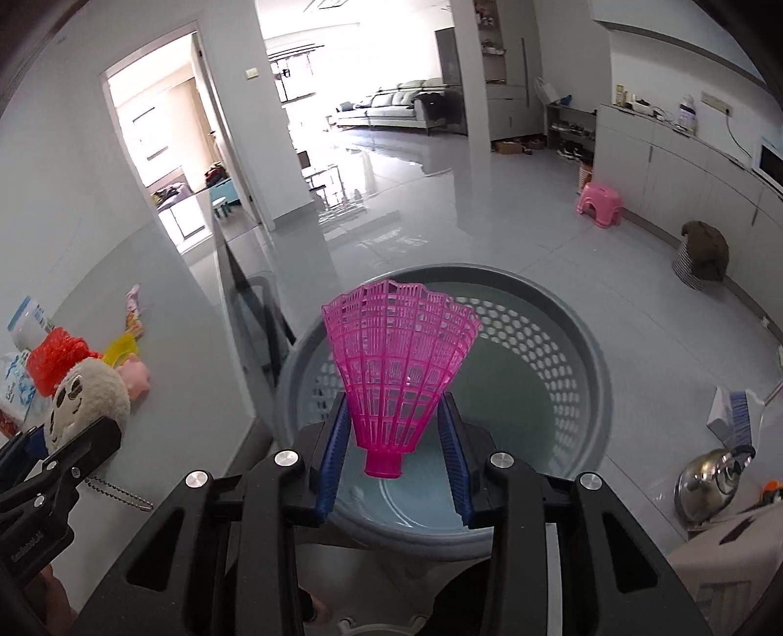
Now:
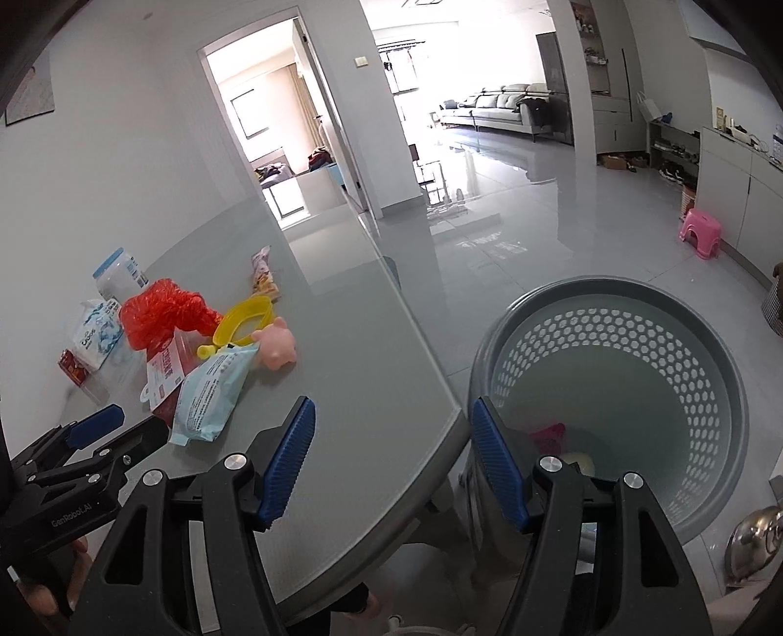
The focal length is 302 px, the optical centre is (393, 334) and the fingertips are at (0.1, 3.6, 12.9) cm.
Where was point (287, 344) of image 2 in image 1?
[140, 376]
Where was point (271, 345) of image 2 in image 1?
[128, 379]
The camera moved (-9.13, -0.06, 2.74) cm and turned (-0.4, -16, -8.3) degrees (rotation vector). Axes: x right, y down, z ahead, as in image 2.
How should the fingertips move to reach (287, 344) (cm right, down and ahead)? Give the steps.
In image 1: (140, 376)
Lens distortion: too large to triangulate
Depth by eye: about 24.3 cm
Right of the camera: about -8.9 cm
Down from the camera: about 0.9 cm
Offset = (right, down, depth) - fingertips = (-8.9, 0.9, 24.3) - (0.1, 3.6, 12.9) = (-9.0, -2.7, 11.4) cm
Between the fingers? no
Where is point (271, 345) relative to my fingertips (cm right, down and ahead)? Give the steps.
In image 1: (128, 379)
Lens distortion: too large to triangulate
Depth by eye: about 23.8 cm
Right of the camera: about -10.2 cm
Down from the camera: about 1.0 cm
Offset = (right, down, depth) - fingertips = (-10.2, 1.0, 23.8) - (0.1, 3.6, 12.9) = (-10.3, -2.6, 10.9) cm
Between the fingers? no
